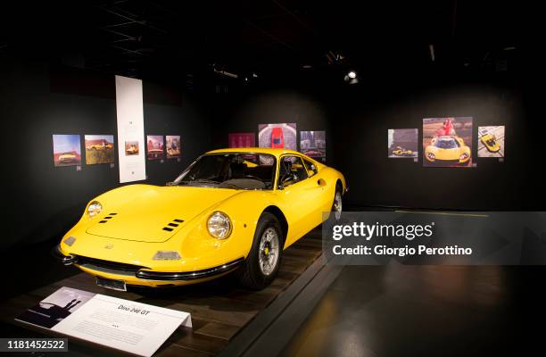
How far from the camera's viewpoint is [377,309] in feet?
10.3

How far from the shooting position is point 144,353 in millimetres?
2264

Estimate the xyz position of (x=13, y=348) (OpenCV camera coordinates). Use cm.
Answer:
(-177, 116, 247)

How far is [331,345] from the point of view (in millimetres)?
2584

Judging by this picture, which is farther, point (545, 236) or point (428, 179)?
point (428, 179)

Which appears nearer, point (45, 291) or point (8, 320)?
point (8, 320)

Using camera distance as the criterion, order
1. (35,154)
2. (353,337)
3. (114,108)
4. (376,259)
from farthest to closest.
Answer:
(114,108) → (35,154) → (376,259) → (353,337)

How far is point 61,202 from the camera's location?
19.1 feet

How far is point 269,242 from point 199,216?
81 cm

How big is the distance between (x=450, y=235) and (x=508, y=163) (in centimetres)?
257

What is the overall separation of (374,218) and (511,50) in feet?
12.3

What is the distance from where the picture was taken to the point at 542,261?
169 inches

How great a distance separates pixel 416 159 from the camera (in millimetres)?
7465

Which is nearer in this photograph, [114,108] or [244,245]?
[244,245]

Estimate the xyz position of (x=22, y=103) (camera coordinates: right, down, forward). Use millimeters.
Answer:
(-3617, -1090, 5211)

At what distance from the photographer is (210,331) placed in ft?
8.76

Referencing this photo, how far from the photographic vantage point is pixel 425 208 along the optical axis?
748 centimetres

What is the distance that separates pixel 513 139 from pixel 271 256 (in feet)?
18.9

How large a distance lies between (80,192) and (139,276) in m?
4.25

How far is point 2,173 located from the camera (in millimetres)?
4953

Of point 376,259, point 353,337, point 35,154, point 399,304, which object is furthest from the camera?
point 35,154

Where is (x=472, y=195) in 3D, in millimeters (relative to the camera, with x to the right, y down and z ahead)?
(3960, 345, 7160)

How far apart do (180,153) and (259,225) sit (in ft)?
18.8
